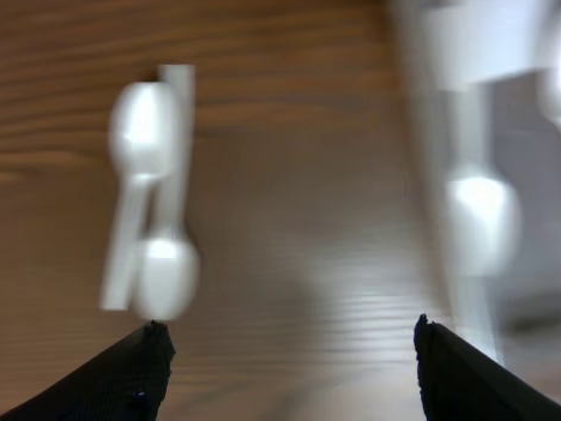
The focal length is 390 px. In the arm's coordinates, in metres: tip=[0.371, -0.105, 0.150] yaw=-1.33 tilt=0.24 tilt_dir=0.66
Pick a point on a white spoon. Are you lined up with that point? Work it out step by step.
White spoon: pixel (167, 283)
Spot straight below the gripper: (310, 200)
Error right in the picture ≈ -0.097 m
Error up in the picture ≈ -0.061 m
Picture right, in the arm's axes = (cos(yaw), sin(yaw)) = (cos(-1.33), sin(-1.33)) = (0.238, -0.971)
Picture up, in the arm's axes = (-sin(yaw), cos(yaw)) = (0.971, 0.238)
Move = error right * picture right + error up * picture up = -0.097 * (0.238, -0.971) + (-0.061) * (0.971, 0.238) = (-0.082, 0.080) m
New position = tip + move = (0.371, -0.105) + (-0.082, 0.080) = (0.289, -0.025) m
Length of the move = sqrt((-0.082)^2 + 0.080^2) = 0.115 m
Lined up (within 0.02 m)? 0.115 >= 0.02, so no
